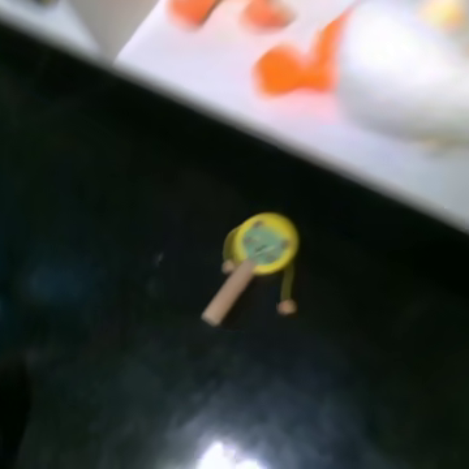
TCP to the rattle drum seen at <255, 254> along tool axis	9 in.
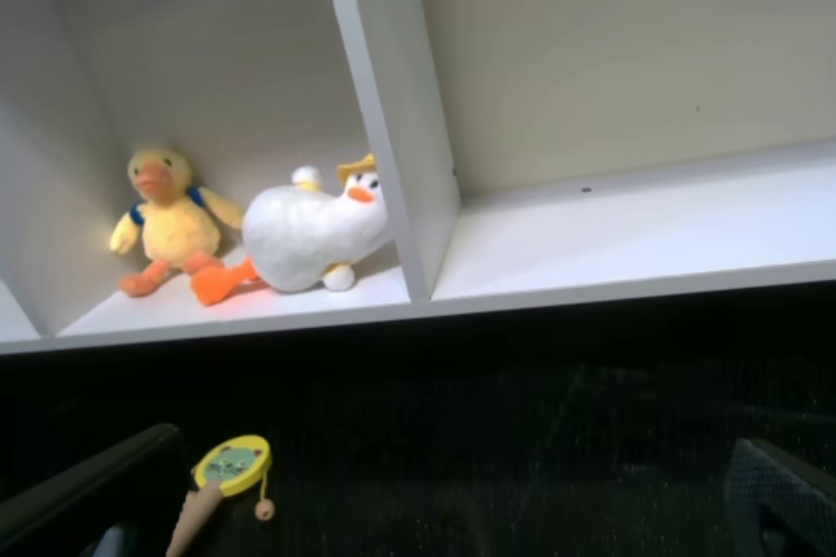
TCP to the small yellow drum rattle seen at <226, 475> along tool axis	5 in.
